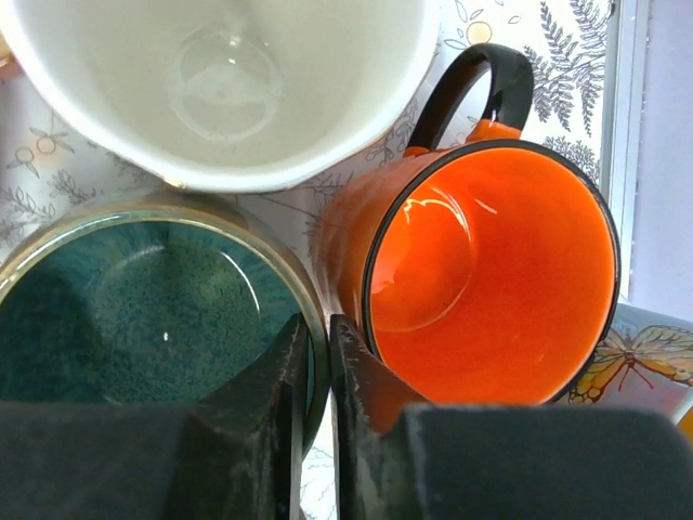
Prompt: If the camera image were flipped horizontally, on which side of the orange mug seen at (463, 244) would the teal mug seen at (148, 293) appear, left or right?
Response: Right.

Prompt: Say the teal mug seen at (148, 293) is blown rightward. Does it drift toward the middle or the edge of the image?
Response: The middle.

